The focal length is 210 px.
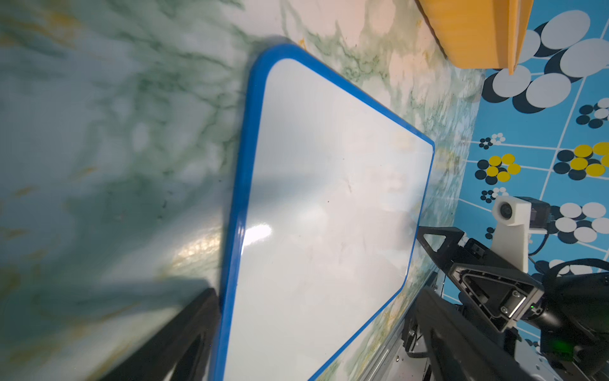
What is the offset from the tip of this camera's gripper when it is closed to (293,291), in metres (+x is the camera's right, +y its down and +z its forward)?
(-0.013, 0.018, 0.045)

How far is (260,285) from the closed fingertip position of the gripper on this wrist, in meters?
0.04

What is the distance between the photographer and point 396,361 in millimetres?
394

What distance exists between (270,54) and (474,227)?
0.80 metres

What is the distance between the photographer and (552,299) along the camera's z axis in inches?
10.70

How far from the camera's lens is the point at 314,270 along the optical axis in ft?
0.50

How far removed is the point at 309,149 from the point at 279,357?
131 mm

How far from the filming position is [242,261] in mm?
105

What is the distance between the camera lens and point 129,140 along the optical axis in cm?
6.6

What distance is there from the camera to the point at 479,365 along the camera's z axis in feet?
0.20

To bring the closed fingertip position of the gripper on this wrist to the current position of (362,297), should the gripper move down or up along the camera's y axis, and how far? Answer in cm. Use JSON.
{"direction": "down", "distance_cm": 7.0}

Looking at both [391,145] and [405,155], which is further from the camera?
[405,155]

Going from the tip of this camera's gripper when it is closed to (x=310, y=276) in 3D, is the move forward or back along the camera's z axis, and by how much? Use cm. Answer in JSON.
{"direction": "forward", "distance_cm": 5.5}

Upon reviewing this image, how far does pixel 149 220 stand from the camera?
0.07 m

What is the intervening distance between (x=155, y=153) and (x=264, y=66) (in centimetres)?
5.5

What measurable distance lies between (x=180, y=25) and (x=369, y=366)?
1.291ft

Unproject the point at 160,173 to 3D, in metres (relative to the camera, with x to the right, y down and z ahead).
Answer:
(-0.053, -0.002, 0.074)

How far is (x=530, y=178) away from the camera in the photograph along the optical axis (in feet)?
1.90

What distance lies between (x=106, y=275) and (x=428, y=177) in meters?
0.37

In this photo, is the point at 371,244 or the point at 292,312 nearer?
the point at 292,312

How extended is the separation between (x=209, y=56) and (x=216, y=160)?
0.118 feet

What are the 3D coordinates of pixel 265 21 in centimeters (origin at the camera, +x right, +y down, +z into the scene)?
(-2.1, -6.3, 9.1)

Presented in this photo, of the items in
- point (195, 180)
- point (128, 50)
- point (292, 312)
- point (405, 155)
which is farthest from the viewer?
point (405, 155)

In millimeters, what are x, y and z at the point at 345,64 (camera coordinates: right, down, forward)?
(21, -69, 137)

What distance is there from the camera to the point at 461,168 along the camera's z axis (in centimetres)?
57.9

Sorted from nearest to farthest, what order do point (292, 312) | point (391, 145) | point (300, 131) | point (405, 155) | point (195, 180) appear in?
point (195, 180) < point (300, 131) < point (292, 312) < point (391, 145) < point (405, 155)

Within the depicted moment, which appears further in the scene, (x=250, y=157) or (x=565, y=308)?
(x=565, y=308)
